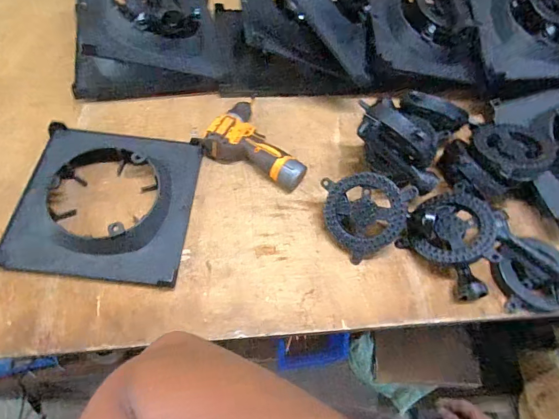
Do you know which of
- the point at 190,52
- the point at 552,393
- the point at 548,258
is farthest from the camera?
the point at 552,393

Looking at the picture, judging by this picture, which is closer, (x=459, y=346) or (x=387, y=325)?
(x=387, y=325)

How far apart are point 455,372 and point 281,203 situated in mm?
886

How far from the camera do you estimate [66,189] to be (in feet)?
2.043

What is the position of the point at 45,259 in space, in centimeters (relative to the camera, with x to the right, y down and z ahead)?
(-38.0, 8.1, 56.6)

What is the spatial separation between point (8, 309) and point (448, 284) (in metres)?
0.719

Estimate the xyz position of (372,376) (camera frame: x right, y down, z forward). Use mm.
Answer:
(285, 520, 1128)

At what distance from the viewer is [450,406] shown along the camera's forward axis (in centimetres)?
55.7

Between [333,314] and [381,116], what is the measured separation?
13.40 inches

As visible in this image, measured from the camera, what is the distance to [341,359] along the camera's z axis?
1.094 m

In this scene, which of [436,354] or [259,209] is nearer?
[259,209]

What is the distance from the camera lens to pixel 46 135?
26.90 inches

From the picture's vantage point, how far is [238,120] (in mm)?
726

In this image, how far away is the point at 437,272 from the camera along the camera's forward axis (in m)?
0.655

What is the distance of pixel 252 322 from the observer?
573mm

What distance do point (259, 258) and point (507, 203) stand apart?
1.679ft

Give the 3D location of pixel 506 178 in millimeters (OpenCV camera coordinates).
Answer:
(397, -54, 668)

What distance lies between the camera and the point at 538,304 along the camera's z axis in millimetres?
637

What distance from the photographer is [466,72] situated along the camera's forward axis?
81.5 centimetres

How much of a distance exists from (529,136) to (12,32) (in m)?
1.118

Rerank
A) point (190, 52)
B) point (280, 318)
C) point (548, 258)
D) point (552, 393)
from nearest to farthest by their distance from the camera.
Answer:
1. point (280, 318)
2. point (548, 258)
3. point (190, 52)
4. point (552, 393)

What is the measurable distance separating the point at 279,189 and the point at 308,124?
18.0cm
